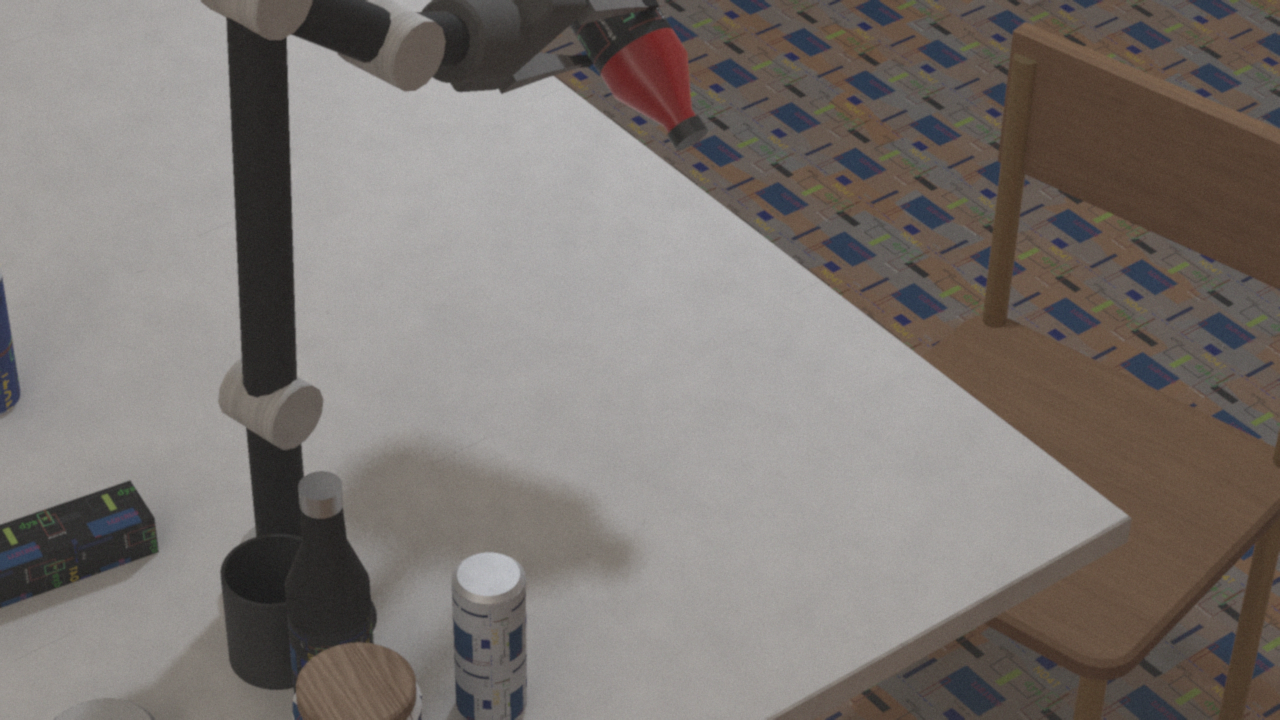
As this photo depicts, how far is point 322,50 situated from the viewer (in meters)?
2.784

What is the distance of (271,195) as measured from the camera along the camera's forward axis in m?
1.958

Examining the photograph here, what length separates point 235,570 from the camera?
6.922 ft

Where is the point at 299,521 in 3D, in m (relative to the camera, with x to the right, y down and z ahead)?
(-0.259, 0.123, 2.150)

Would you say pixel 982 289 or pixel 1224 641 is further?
pixel 982 289

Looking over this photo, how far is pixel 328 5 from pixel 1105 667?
1272 mm

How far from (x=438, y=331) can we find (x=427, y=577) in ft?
1.009

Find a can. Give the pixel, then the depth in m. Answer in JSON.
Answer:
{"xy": [489, 637], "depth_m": 2.019}

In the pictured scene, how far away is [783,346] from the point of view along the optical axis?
2436 mm

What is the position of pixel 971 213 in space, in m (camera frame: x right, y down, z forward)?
(0.492, -0.218, 4.196)

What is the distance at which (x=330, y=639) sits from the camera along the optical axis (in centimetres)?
199.3

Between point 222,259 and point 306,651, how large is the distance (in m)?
0.607

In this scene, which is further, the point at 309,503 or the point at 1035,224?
the point at 1035,224

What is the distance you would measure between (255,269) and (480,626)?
29.9 centimetres

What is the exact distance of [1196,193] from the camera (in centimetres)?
296.7

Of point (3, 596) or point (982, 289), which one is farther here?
point (982, 289)

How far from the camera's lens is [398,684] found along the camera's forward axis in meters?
1.931

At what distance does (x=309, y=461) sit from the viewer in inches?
90.93
